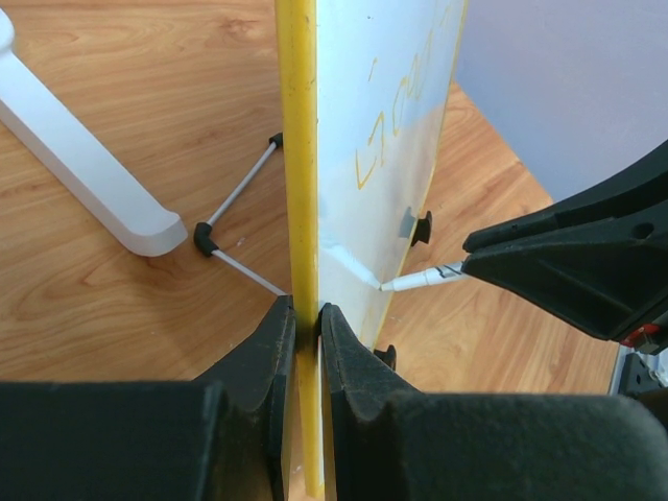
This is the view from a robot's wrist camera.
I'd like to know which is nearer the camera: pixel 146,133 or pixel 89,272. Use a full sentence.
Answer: Comparing pixel 146,133 and pixel 89,272, the smaller distance from the camera belongs to pixel 89,272.
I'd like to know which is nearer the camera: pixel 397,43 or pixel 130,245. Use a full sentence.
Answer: Comparing pixel 397,43 and pixel 130,245, the smaller distance from the camera belongs to pixel 397,43.
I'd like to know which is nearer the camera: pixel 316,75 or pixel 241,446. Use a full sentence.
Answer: Comparing pixel 316,75 and pixel 241,446, the smaller distance from the camera belongs to pixel 241,446.
